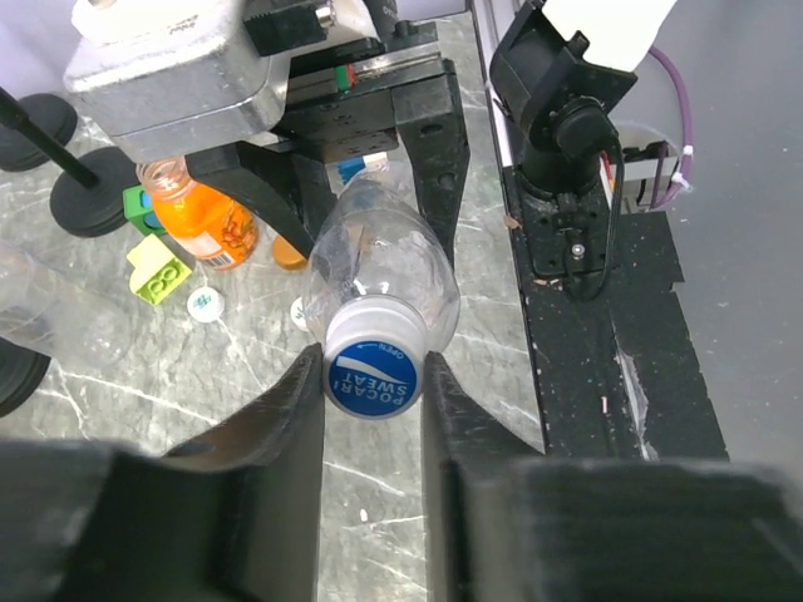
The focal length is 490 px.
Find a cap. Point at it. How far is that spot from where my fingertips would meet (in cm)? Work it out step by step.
Where the fingertips would meet: pixel (380, 362), depth ≈ 14.9 cm
Cap: pixel (374, 354), depth ≈ 13.2 cm
Ahead = object depth - fingertip depth = 13.2 - 14.9 = -1.7 cm
Right of the fingertips ≈ -0.1 cm
Down from the fingertips ≈ -0.4 cm
Total distance = √(ahead² + right² + down²) = √((-1.7)² + (-0.1)² + (-0.4)²) = 1.7 cm
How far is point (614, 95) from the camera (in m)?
0.317
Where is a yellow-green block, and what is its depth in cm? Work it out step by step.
Position in the image: (159, 270)
Opposite edges: (131, 250), (171, 290)
Apparent size = √((171 - 131)² + (290 - 250)²) = 57 px
Physical size ≈ 4.9 cm
Depth = focal length · physical size / apparent size = 490 · 4.9 / 57 = 42.1 cm
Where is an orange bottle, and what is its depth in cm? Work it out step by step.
Position in the image: (207, 222)
Opposite edges: (138, 166), (248, 255)
Apparent size = √((248 - 138)² + (255 - 166)²) = 141 px
Physical size ≈ 11.6 cm
Depth = focal length · physical size / apparent size = 490 · 11.6 / 141 = 40.3 cm
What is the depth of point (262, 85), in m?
0.107
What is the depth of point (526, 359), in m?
0.378
